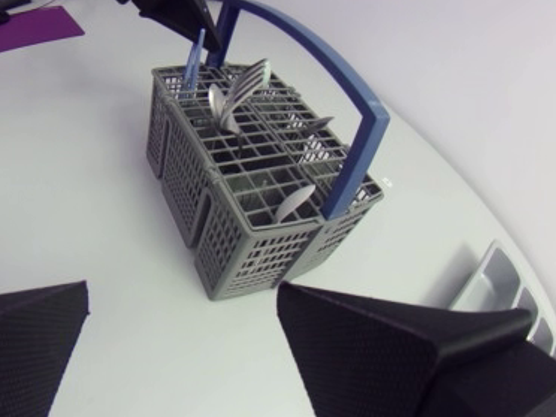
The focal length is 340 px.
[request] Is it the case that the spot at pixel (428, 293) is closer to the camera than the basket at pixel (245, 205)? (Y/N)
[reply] N
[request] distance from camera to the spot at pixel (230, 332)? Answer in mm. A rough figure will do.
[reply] around 293 millimeters
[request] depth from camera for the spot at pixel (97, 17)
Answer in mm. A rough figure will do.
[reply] around 639 millimeters
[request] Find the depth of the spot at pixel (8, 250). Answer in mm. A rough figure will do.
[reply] around 249 millimeters
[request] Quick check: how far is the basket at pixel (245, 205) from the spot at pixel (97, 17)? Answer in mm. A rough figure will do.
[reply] around 722 millimeters
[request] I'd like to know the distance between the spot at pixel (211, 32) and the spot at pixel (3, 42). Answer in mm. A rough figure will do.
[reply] around 557 millimeters
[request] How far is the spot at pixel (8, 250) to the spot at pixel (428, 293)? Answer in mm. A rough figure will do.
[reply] around 499 millimeters
